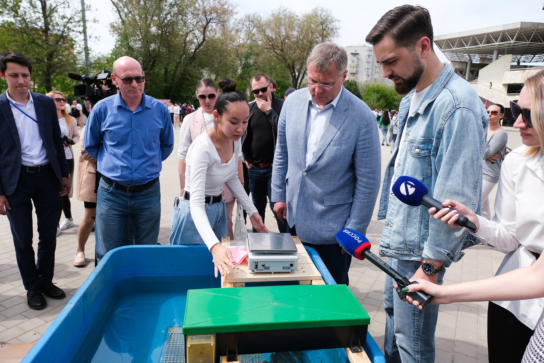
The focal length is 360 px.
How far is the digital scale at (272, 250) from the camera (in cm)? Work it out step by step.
Edges: (247, 249), (297, 249)
Actual size ≈ 26.8 cm
Size in the image = 297 − 247 = 50 px
Depth = focal length × actual size ÷ size in the image = 360 × 26.8 ÷ 50 = 193.0 cm
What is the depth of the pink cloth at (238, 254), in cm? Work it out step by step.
Edges: (236, 246), (242, 263)
Actual size ≈ 10.3 cm
Size in the image = √((242 − 236)² + (263 − 246)²) = 18 px
Depth = focal length × actual size ÷ size in the image = 360 × 10.3 ÷ 18 = 206.0 cm
